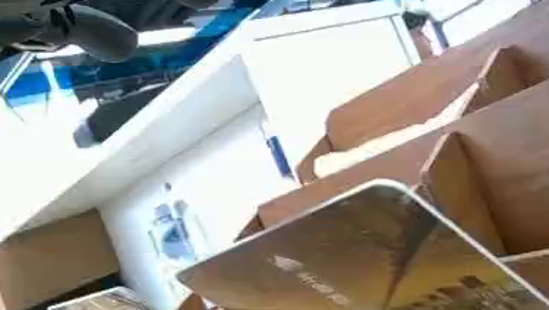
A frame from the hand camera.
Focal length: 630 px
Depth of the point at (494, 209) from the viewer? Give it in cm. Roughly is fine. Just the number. 20
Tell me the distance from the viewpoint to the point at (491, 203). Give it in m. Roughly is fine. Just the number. 0.20
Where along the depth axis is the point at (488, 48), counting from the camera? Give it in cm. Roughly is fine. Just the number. 23
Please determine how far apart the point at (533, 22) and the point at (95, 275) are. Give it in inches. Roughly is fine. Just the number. 37
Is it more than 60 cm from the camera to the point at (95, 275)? Yes.
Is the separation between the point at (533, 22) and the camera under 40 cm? Yes.
